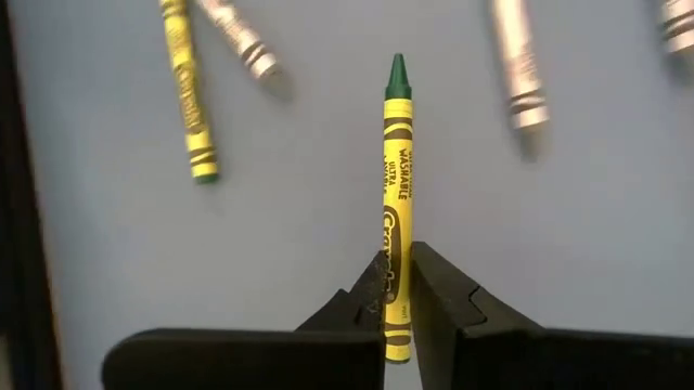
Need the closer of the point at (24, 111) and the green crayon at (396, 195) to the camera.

The green crayon at (396, 195).

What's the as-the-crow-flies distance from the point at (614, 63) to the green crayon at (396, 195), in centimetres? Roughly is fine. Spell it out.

Ten centimetres.

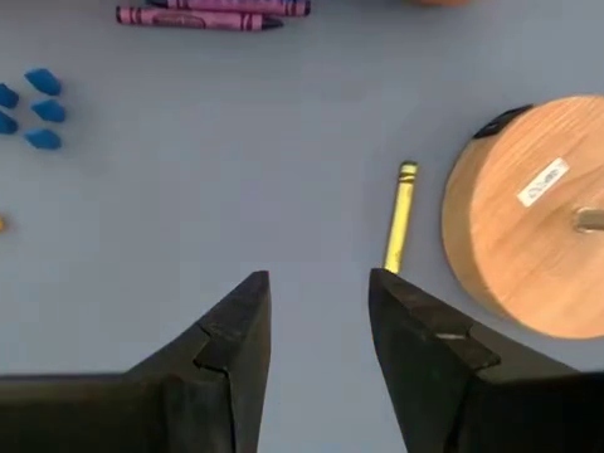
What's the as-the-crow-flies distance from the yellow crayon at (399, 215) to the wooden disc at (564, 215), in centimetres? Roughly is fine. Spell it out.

Nine centimetres.

